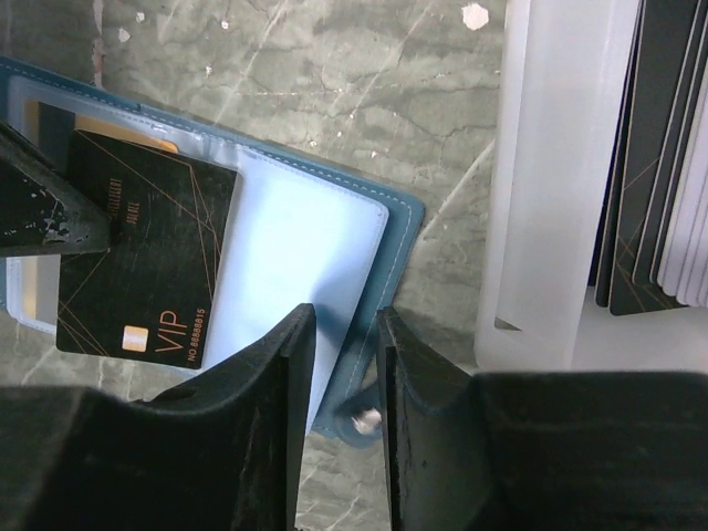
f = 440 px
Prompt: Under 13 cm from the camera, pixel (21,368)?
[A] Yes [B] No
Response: [B] No

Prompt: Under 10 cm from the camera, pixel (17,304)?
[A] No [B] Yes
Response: [A] No

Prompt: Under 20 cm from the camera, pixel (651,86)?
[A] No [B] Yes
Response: [B] Yes

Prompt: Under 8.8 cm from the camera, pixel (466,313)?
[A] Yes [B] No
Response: [B] No

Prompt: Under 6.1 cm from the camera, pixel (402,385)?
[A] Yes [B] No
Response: [B] No

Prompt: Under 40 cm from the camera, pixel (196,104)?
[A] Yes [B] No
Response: [A] Yes

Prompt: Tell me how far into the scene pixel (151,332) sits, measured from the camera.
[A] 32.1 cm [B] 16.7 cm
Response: [B] 16.7 cm

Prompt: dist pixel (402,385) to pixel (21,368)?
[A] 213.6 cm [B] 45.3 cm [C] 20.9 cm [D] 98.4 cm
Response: [C] 20.9 cm

